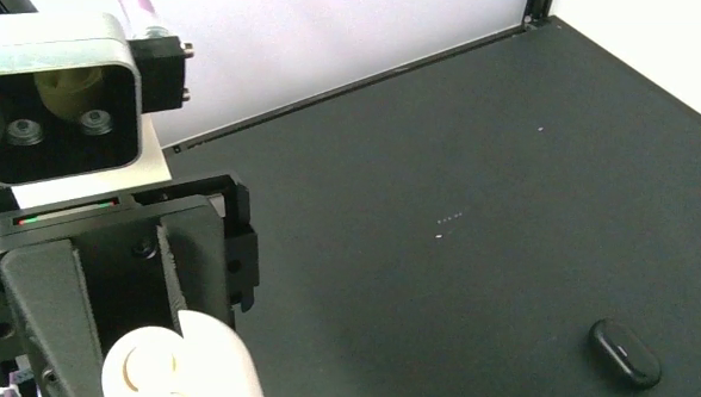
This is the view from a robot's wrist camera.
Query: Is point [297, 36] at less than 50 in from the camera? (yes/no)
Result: yes
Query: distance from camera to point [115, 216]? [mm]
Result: 162 mm
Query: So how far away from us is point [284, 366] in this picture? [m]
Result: 0.49 m
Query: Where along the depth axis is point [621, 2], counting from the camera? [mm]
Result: 761 mm
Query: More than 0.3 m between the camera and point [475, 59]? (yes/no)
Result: yes
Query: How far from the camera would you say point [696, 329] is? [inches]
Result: 20 in
